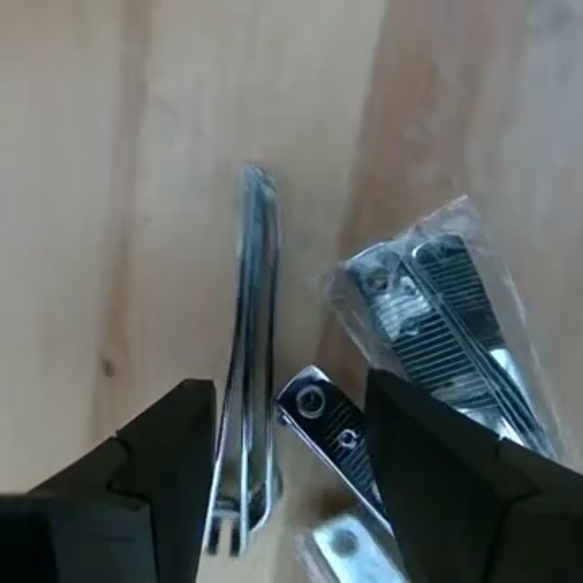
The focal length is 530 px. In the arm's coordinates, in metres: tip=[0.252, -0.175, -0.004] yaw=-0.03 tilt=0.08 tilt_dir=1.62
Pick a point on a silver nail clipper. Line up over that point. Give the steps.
Silver nail clipper: at (251, 350)
Where the gripper would land: (287, 387)
Gap right in the picture: about -0.008 m
Gap up in the picture: about 0.008 m
Picture right, in the arm's axes = (cos(yaw), sin(yaw)) = (cos(-0.03), sin(-0.03)) = (1.000, -0.030)
Picture up, in the arm's axes = (-sin(yaw), cos(yaw)) = (0.030, 1.000)
Move = gap right * picture right + gap up * picture up = -0.008 * (1.000, -0.030) + 0.008 * (0.030, 1.000) = (-0.008, 0.008) m
New position = tip + move = (0.252, -0.175) + (-0.008, 0.008) = (0.244, -0.167) m
Distance to move = sqrt((-0.008)^2 + 0.008^2) = 0.011 m
Lined up before the move (within 0.02 m)? 0.011 < 0.02, so yes
